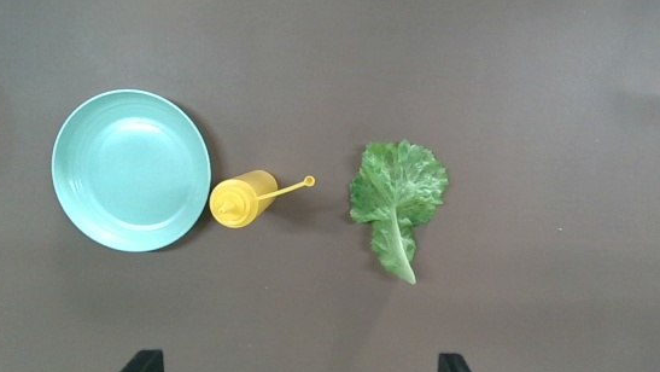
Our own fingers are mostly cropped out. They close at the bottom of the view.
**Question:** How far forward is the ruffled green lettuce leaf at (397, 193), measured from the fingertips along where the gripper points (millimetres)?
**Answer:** Roughly 409 millimetres.

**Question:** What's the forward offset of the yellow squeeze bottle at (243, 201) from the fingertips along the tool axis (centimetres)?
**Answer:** 28 centimetres forward.

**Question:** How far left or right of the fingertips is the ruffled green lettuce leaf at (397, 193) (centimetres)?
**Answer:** 9 centimetres to the right to line up with the ruffled green lettuce leaf at (397, 193).

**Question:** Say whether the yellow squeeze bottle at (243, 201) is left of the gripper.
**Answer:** yes

